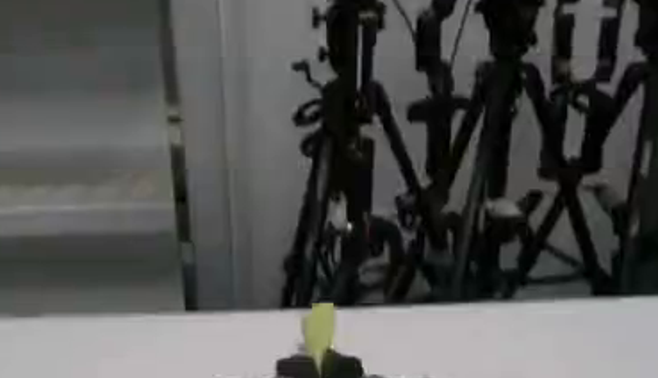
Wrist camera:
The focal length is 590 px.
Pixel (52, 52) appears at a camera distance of 116 cm.
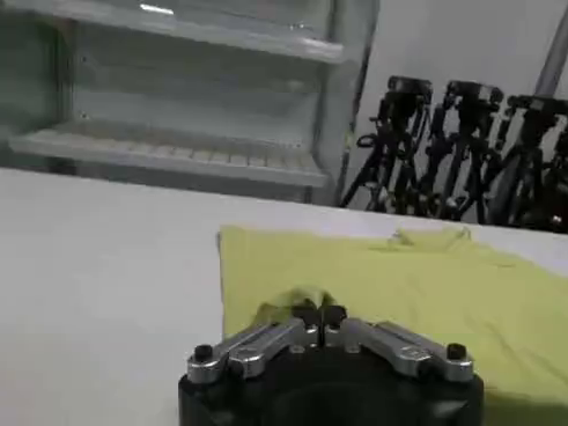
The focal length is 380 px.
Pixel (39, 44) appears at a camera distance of 123 cm.
